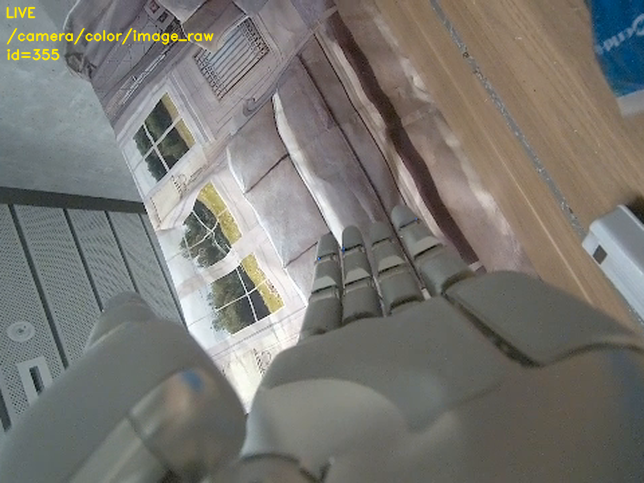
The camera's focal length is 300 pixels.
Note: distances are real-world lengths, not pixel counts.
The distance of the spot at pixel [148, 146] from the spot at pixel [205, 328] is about 0.535m.
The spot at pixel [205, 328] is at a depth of 0.830m.
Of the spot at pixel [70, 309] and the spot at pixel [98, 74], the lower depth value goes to the spot at pixel [98, 74].
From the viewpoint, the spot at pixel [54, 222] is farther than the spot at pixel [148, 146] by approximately 0.481m.
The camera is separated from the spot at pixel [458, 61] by 0.389m.
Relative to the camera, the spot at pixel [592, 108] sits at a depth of 0.206m.
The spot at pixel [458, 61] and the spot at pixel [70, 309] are 1.597m apart.
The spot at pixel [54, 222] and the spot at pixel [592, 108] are 1.861m apart.
